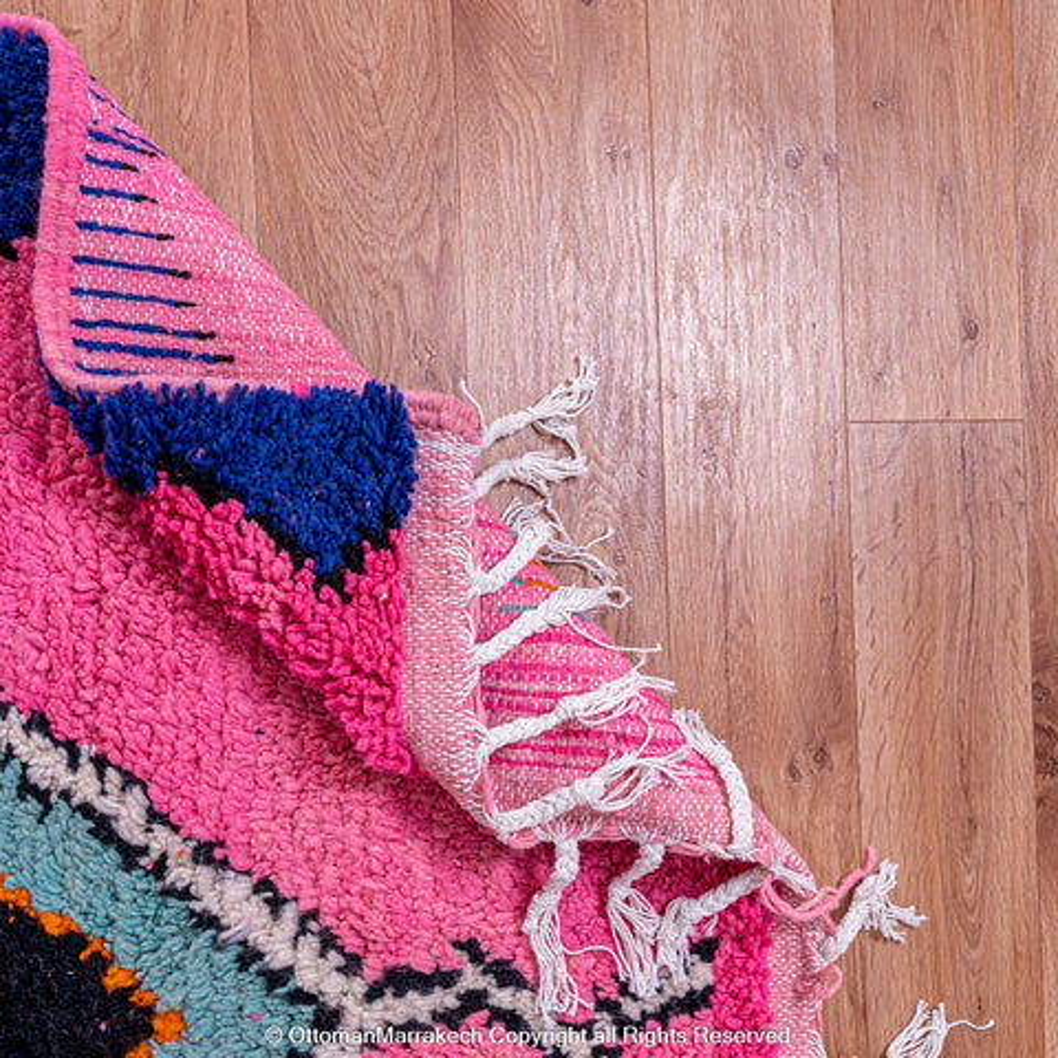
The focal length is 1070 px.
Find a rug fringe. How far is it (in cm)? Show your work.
Position in the image: (552, 935)
Edge pixels: (549, 1021), (556, 838)
Apparent span = √((556 - 549)² + (1021 - 838)²) = 183 px
True span ≈ 10.0 cm
Distance = focal length · true span / apparent span = 1070 · 10.0 / 183 = 58.5 cm
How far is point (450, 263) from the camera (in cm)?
63.8
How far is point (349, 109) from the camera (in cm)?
63.2
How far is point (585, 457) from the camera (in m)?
0.644
